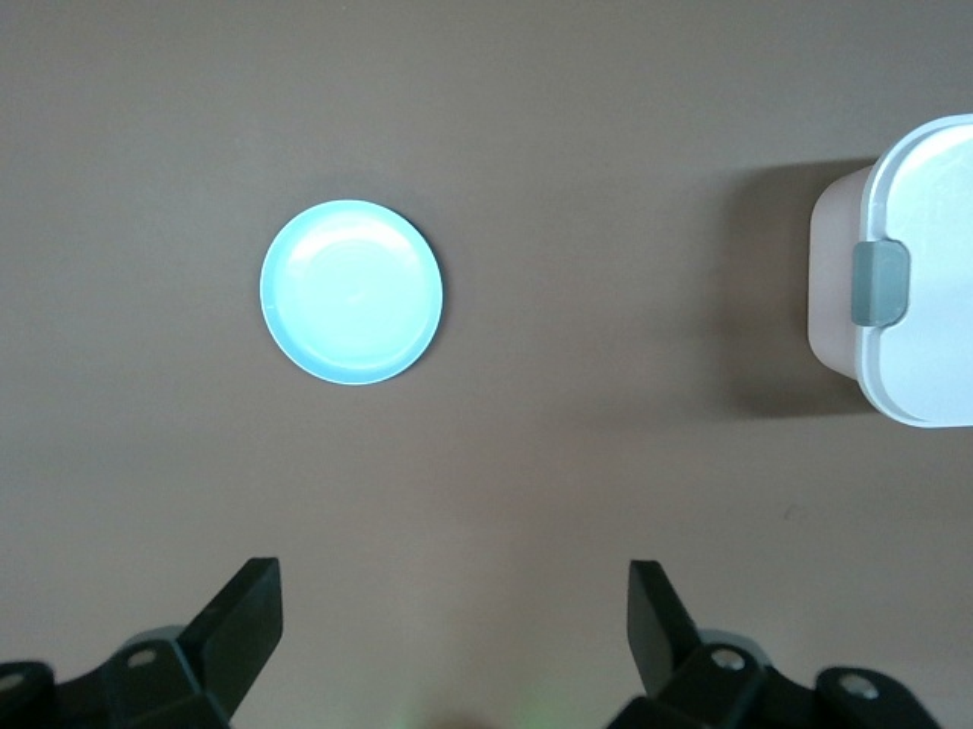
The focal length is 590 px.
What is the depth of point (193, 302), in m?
0.613
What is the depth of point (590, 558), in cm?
65.7
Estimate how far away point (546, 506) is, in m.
0.646
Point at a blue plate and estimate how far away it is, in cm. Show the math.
Location: (351, 290)
Endpoints: (351, 201), (351, 385)
Apparent size = 385 - 201 = 184 px
Real size ≈ 18.4 cm
Depth = focal length × real size / apparent size = 590 × 18.4 / 184 = 59.0 cm
